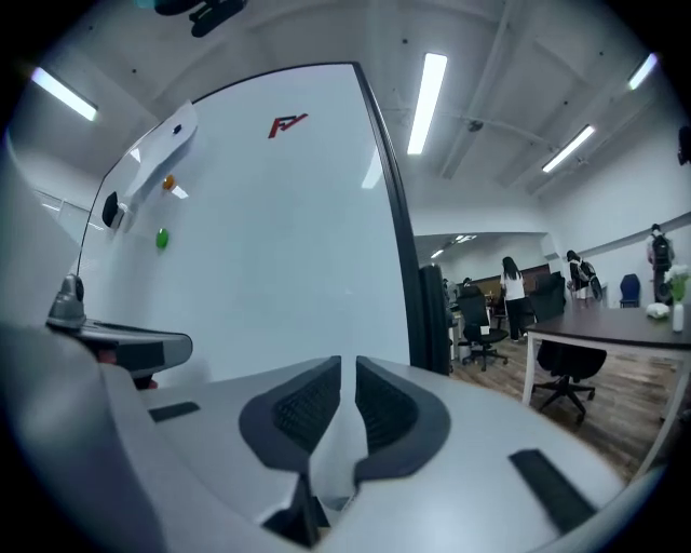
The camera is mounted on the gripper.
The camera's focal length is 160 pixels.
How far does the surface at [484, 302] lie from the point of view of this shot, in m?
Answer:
around 2.40 m
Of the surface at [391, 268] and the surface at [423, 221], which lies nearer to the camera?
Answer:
the surface at [391, 268]
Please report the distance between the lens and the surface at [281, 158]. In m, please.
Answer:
around 0.19 m
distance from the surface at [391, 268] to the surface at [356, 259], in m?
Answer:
around 0.04 m
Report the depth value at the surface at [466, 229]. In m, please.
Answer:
around 2.95 m
